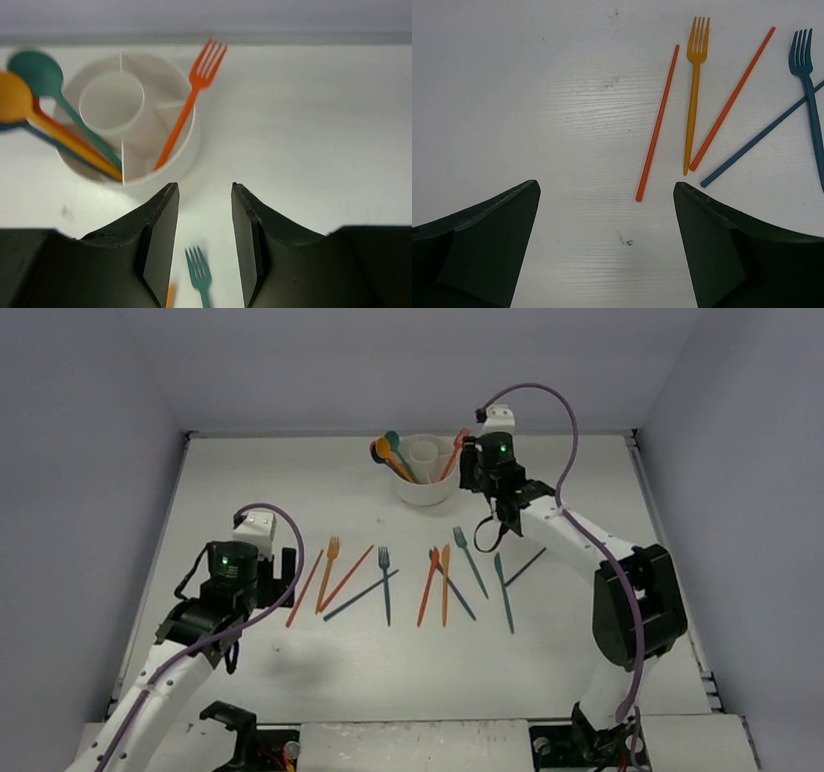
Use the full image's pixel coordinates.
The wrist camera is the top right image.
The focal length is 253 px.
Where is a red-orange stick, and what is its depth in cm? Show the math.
Location: (732, 99)
Opposite edges: (691, 170), (775, 27)
Size in the image = sqrt((775 - 691)**2 + (170 - 27)**2) = 166 px
Actual size ~ 18.8 cm
Depth = focal length * actual size / size in the image = 253 * 18.8 / 166 = 28.7 cm
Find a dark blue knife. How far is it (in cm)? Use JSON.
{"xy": [760, 137], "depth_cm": 27.6}
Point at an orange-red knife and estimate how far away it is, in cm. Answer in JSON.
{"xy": [658, 122], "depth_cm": 28.9}
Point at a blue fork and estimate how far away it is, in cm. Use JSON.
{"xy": [809, 83], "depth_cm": 27.1}
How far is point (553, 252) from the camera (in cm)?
29.7
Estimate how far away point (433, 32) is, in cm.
32.8
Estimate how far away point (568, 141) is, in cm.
30.2
